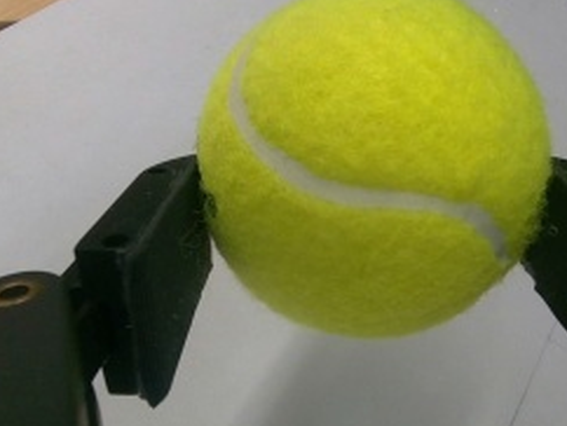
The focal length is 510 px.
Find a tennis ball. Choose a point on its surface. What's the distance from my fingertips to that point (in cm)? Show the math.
Where the fingertips would meet: at (356, 214), depth ≈ 10.8 cm
Tennis ball: at (373, 134), depth ≈ 6.4 cm
Forward = object depth - fingertip depth = 6.4 - 10.8 = -4.4 cm
Right of the fingertips ≈ 0.0 cm
Down from the fingertips ≈ -0.8 cm
Distance = √(forward² + right² + down²) = √((-4.4)² + 0.0² + (-0.8)²) = 4.5 cm
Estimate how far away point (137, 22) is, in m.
0.273
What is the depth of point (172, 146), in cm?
22.6
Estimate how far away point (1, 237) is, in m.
0.192
